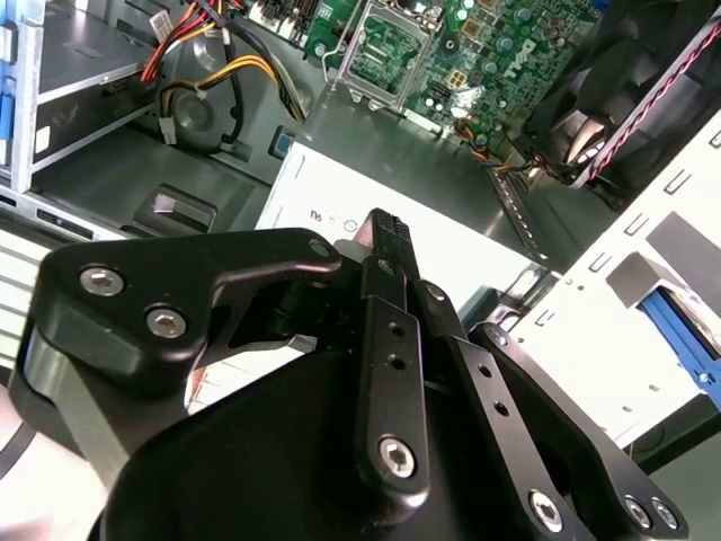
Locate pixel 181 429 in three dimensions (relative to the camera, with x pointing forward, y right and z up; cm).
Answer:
(6.2, -2.5, -2.3)

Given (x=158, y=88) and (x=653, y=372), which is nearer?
(x=158, y=88)

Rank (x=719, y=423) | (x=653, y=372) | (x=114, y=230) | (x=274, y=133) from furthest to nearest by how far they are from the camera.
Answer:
(x=719, y=423), (x=653, y=372), (x=274, y=133), (x=114, y=230)

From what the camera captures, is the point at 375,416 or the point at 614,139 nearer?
the point at 375,416

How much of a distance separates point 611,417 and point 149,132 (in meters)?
0.556

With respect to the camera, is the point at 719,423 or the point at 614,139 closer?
the point at 614,139

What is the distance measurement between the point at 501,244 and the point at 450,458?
158 millimetres

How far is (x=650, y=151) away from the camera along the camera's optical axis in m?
0.186

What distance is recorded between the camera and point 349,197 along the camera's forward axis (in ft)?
0.681

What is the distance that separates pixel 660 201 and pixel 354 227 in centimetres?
13.2

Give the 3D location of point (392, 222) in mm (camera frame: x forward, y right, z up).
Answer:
(163, 12, 17)

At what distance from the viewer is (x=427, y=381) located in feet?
0.331

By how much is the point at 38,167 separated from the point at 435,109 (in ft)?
0.796

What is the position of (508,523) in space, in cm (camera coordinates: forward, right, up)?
(6.3, 2.1, -3.6)

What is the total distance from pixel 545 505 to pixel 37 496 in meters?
0.462

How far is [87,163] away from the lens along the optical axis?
0.270m

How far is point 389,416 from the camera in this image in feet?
0.227

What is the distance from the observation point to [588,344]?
1.486 ft

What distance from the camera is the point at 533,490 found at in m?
0.066

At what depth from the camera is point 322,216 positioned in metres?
0.213

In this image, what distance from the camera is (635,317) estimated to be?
1.415 feet

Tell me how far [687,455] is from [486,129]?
6.678 ft

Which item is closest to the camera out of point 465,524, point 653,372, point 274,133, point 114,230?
point 465,524
